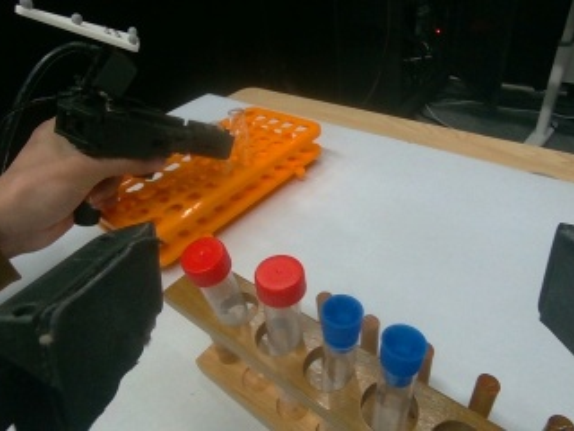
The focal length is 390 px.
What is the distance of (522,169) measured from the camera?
438mm

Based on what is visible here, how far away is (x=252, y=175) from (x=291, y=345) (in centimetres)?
23.7

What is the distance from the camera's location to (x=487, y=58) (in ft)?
5.219

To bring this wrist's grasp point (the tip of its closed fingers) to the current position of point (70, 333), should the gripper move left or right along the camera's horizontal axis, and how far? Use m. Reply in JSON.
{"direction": "left", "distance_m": 0.049}

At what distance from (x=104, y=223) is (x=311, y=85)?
4.891ft

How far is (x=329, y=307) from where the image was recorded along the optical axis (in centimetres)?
15.1

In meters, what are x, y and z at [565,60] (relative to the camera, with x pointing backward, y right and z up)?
(-1.347, 1.013, 0.564)

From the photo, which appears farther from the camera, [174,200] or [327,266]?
[174,200]

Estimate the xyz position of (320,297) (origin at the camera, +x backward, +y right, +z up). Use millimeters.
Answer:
(-222, 19, -47)

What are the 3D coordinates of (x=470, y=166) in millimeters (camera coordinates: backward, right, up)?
(-426, 207, 56)

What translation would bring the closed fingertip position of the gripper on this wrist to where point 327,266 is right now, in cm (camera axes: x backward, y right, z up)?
(-22.8, 2.0, -3.6)

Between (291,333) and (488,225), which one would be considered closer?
(291,333)

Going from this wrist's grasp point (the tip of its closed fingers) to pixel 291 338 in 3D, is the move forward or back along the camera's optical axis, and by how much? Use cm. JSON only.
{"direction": "forward", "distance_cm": 6.6}

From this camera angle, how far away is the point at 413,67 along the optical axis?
1.761 metres

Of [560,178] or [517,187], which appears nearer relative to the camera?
[517,187]

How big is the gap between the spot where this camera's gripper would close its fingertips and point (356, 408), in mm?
85

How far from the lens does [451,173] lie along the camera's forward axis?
1.380ft

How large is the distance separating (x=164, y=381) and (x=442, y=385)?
0.188 metres

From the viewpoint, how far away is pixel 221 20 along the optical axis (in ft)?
4.846

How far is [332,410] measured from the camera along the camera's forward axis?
0.159 meters

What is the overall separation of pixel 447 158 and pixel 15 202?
16.39 inches

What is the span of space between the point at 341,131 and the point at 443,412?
0.425 meters

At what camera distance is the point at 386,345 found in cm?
13.8

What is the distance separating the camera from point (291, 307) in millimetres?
162

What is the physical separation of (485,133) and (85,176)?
1.715 metres

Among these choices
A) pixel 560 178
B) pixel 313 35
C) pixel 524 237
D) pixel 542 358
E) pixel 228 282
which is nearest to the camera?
pixel 228 282

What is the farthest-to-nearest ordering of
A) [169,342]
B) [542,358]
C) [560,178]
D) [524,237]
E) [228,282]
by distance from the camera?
[560,178], [524,237], [169,342], [542,358], [228,282]
